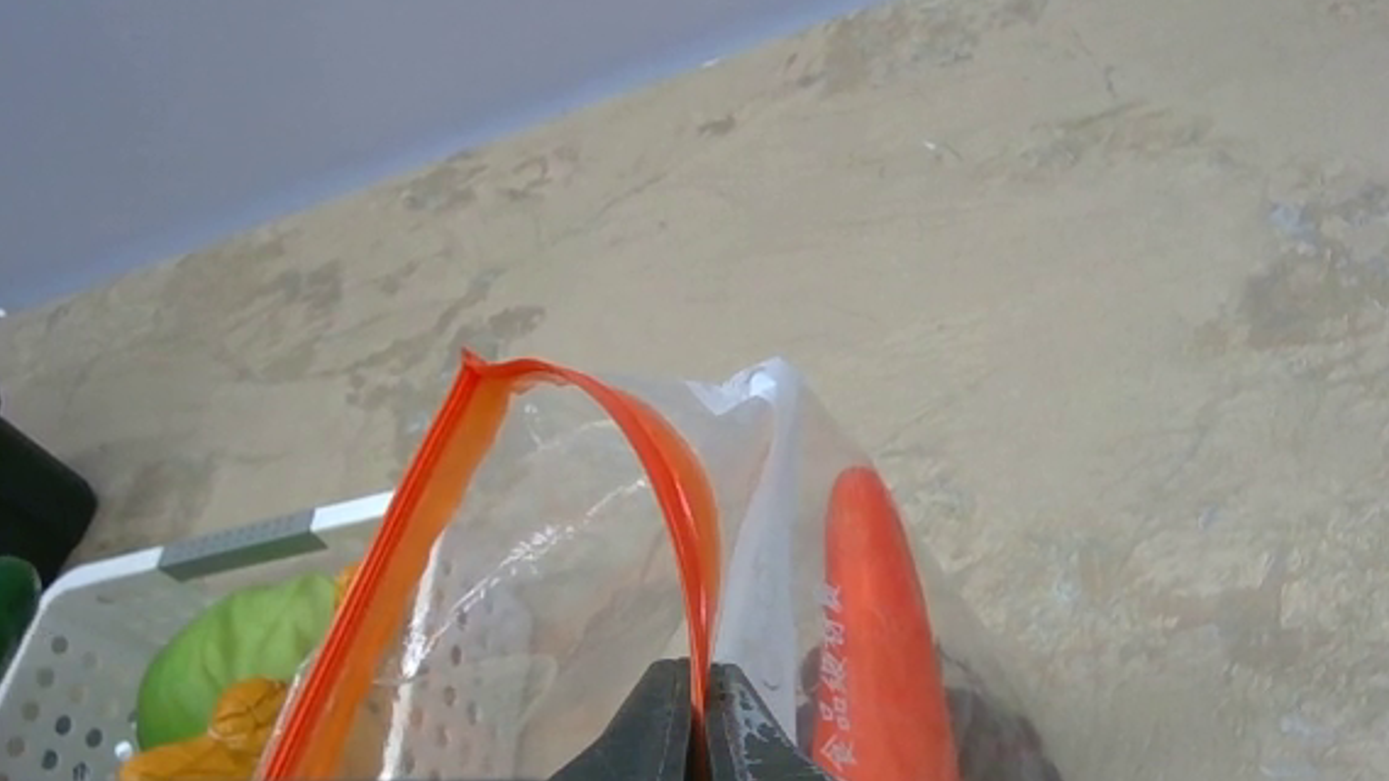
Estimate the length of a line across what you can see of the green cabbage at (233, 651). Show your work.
Physical size ≈ 7.8 cm
Endpoints: (136, 711), (332, 592)
Apparent size = √((332 - 136)² + (711 - 592)²) = 229 px
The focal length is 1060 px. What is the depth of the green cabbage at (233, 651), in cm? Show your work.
Depth = focal length · physical size / apparent size = 1060 · 7.8 / 229 = 36.1 cm
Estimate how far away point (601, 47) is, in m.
0.672
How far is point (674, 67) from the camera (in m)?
0.668
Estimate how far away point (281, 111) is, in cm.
71.7
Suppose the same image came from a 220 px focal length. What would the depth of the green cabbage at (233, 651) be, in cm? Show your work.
Depth = focal length · physical size / apparent size = 220 · 7.8 / 229 = 7.5 cm
